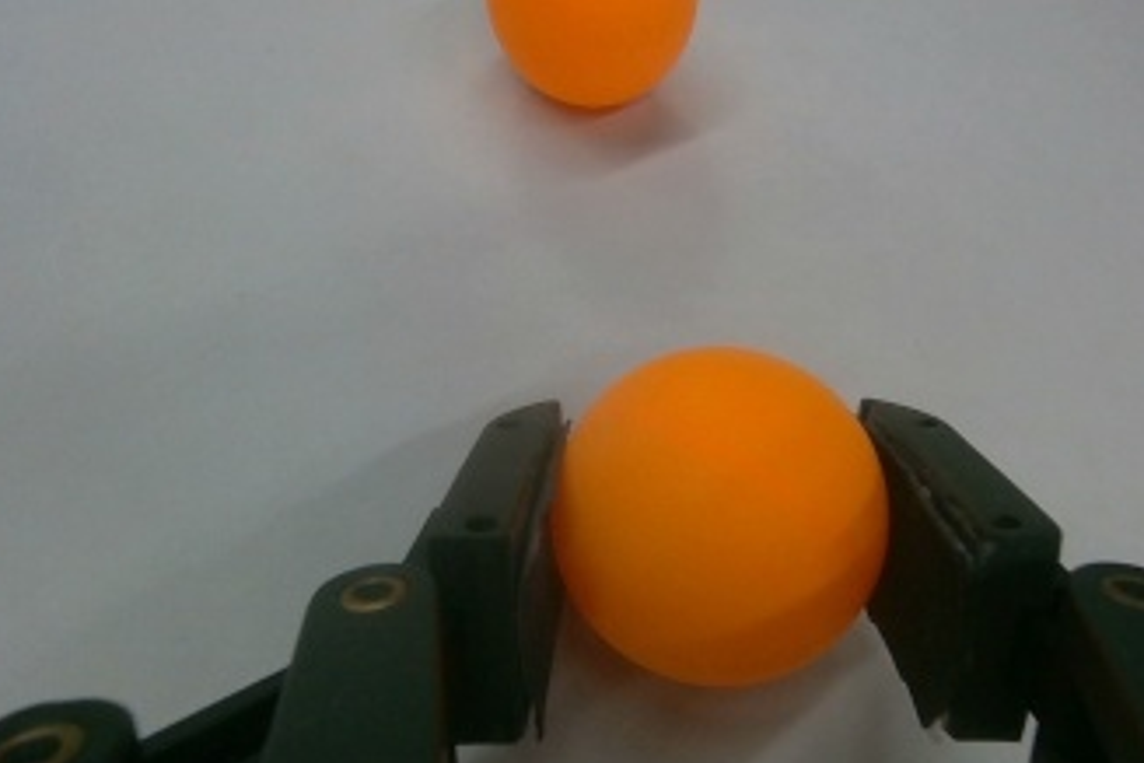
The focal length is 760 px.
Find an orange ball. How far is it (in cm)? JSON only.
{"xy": [722, 505], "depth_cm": 6.8}
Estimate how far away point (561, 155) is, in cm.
15.1
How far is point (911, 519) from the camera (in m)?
0.077
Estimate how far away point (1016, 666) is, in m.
0.069
